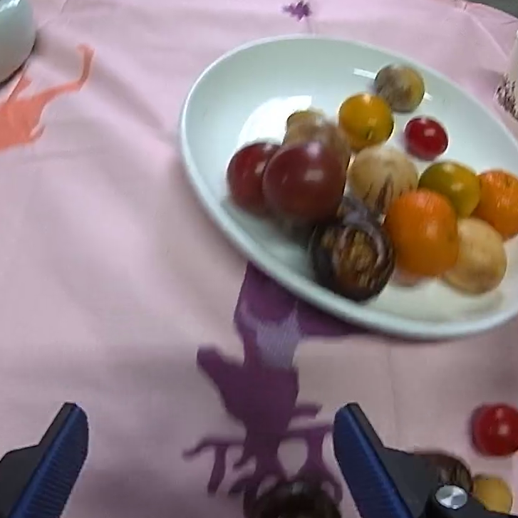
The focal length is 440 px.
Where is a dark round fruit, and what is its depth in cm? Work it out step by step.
Pixel: (306, 178)
Opposite edges: (304, 143), (304, 224)
Span in the image = 224 − 143 = 81 px
Real span ≈ 3.7 cm
Distance from the camera = focal length × real span / span in the image = 440 × 3.7 / 81 = 20.1 cm
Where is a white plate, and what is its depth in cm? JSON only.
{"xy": [242, 101], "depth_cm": 28.2}
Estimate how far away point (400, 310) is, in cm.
21.8
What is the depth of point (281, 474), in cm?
18.7
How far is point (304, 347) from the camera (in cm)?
21.3
